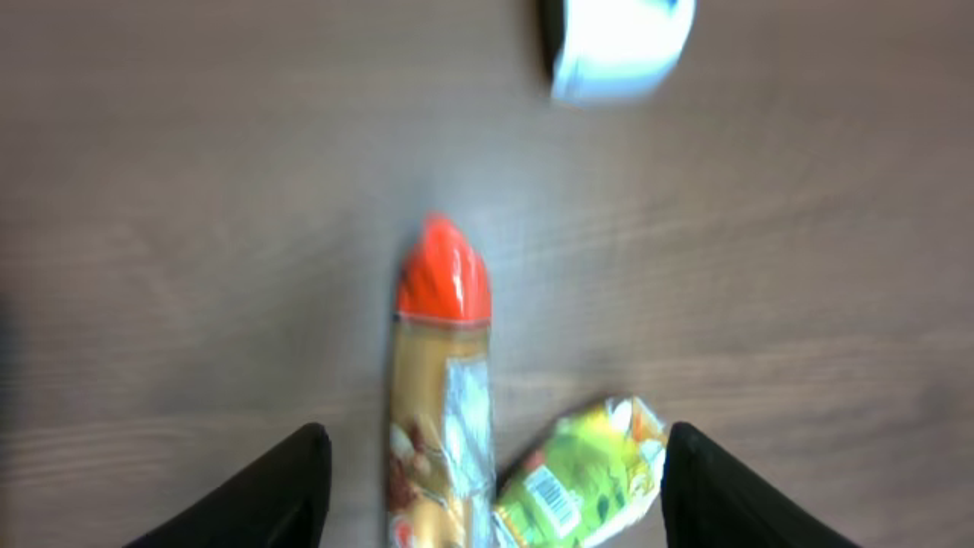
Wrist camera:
### What's the left-right and up-down distance between where the gripper is pointing and the barcode at (550, 493) (mm)? Answer in a sentence.
Shift 40 mm to the right and 196 mm down.

### What's the left-right and up-down distance between where the gripper is pointing and the pale green packet at (580, 492) (mm)? Answer in a sentence.
Shift 61 mm to the right and 198 mm down.

### What is the forward (approach-axis) distance from the jaw tips to the pale green packet at (580, 492) (mm)? Tell me briefly.
157 mm ahead.

